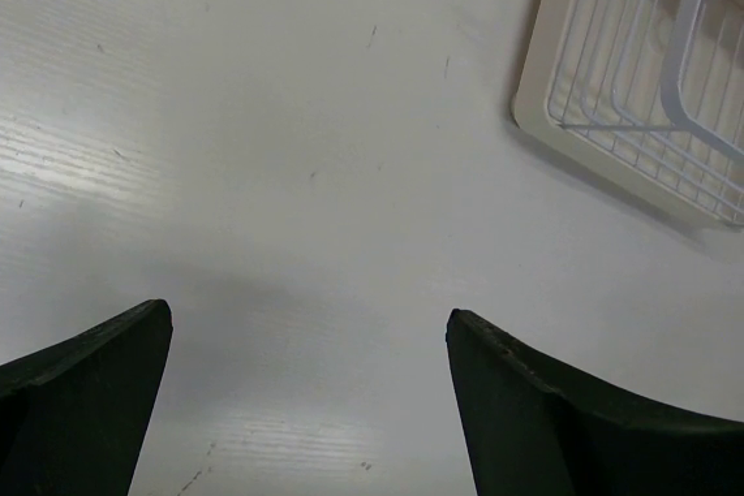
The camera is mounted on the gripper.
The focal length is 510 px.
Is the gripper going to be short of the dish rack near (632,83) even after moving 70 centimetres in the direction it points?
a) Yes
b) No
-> b
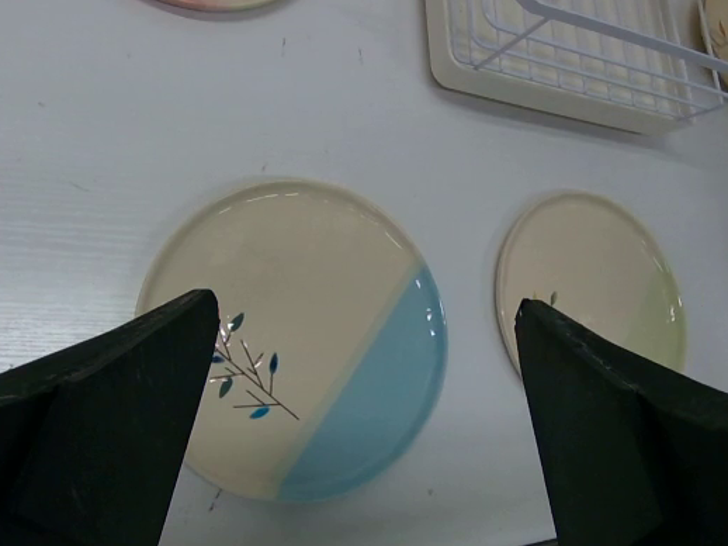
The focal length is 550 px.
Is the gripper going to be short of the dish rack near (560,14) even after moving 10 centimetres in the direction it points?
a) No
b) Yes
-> b
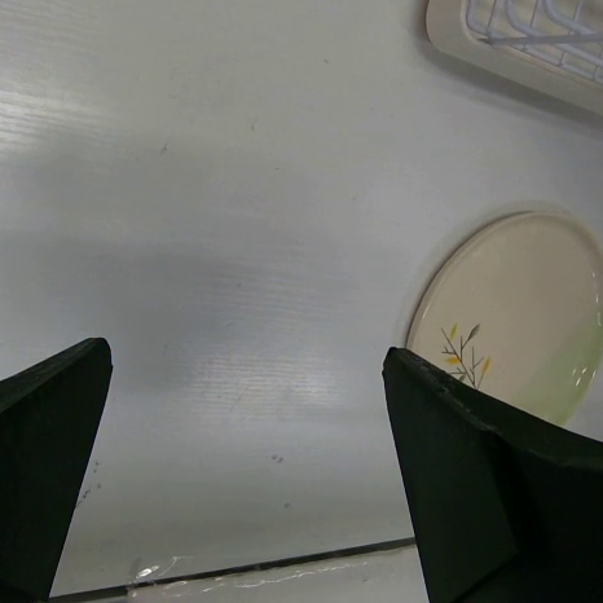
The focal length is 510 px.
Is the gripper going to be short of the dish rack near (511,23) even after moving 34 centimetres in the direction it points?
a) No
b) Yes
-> a
